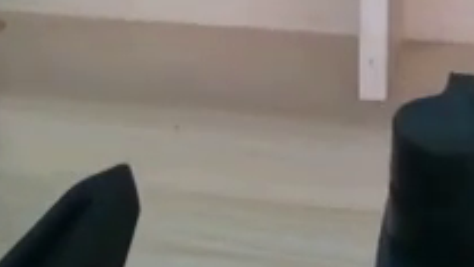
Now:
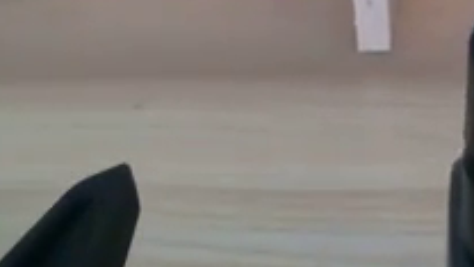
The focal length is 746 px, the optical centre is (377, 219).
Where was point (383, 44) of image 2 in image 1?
[380, 95]
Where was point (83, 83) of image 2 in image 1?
[135, 104]
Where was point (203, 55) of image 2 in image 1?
[235, 91]
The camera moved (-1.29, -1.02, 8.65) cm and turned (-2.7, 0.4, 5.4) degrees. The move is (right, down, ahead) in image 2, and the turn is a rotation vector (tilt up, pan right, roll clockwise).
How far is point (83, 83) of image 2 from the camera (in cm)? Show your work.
In image 1: (135, 104)
Lens distortion: small
Corrected for the turn = (135, 104) rotated by (2.7, -0.4, -5.4) degrees = (116, 91)
Parallax in x = 116 - 83 = 33 px
Pixels from centre = 116 - 377 = -261 px
Depth = (focal length * move right - pixels from centre * move ahead) / parallax = (746 * (-1.29) - (-261) * 8.65) / 33 = (-962.34 - (-2257.65)) / 33 = 1295.31 / 33 = 39.3 cm
